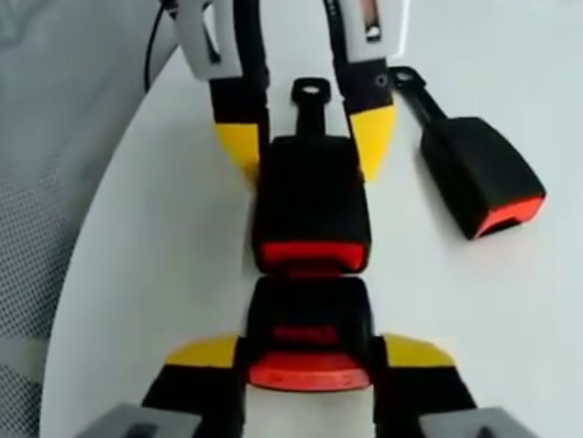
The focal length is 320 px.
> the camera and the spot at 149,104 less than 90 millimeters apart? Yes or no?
No
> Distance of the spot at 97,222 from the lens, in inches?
I'd estimate 6.8 inches.
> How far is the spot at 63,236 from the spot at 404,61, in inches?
Roughly 11.9 inches in a straight line.
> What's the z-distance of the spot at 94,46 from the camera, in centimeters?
It's 20.5 centimeters away.
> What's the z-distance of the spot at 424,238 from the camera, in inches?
I'd estimate 6.1 inches.
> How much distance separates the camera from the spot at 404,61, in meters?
Somewhere near 0.241 meters.
